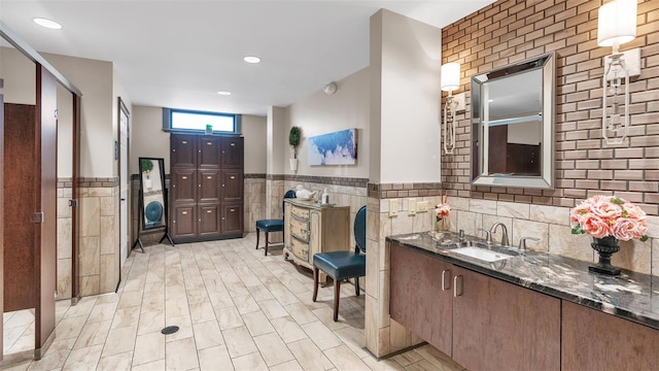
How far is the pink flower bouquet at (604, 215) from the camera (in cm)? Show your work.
Opposite edges: (569, 213), (647, 221)
True size ≈ 36.0 cm
Size in the image = sqrt((647 - 569)^2 + (221 - 213)^2) = 78 px
Focal length ≈ 320 px
Distance from the camera = focal length * true size / size in the image = 320 * 36.0 / 78 = 147.7 cm
